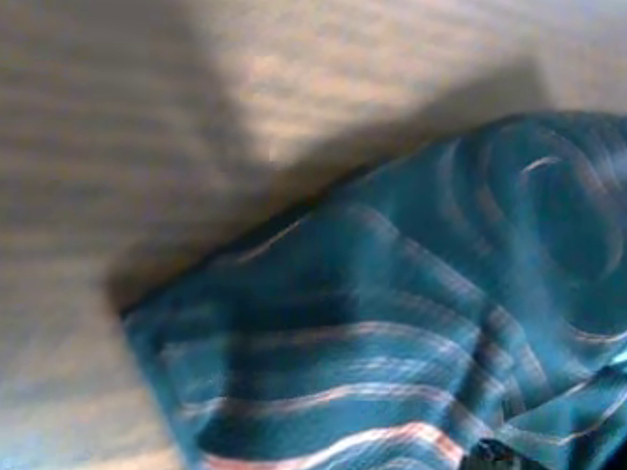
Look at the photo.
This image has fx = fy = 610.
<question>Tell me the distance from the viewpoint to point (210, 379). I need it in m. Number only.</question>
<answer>0.11</answer>
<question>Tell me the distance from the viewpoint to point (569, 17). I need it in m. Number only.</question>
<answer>0.24</answer>
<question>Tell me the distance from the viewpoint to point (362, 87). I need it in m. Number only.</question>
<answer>0.16</answer>
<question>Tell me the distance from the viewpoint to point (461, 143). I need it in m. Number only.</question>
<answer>0.16</answer>
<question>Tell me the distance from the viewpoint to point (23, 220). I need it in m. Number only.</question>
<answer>0.09</answer>
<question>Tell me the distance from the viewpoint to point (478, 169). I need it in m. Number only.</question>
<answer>0.16</answer>
